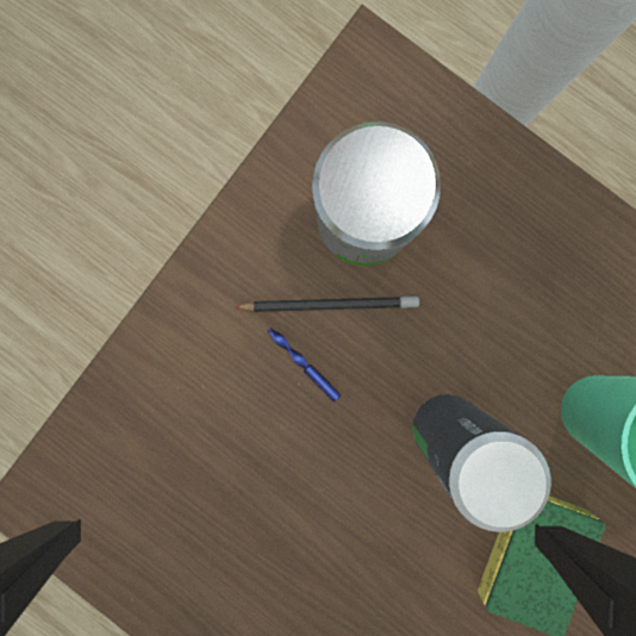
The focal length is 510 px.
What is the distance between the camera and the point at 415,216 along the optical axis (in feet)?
0.957

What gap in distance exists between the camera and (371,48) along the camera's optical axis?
401mm

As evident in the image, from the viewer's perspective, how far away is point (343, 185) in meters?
0.293

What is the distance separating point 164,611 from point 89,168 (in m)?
1.043

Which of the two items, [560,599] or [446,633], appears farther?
[446,633]

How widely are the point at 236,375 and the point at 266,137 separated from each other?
190 mm

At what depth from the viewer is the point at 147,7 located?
1168 mm

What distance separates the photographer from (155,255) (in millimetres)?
1173

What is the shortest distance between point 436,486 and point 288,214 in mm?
243

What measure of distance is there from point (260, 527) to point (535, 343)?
260 mm

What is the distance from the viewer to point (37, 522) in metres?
0.412

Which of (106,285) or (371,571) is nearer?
(371,571)

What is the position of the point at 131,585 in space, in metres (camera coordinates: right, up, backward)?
(-0.150, -0.215, -0.410)

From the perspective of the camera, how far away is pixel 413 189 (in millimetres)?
292

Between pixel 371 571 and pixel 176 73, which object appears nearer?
pixel 371 571

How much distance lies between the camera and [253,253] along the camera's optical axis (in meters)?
0.405

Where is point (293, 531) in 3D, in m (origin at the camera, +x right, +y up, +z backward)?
(-0.019, -0.170, -0.406)
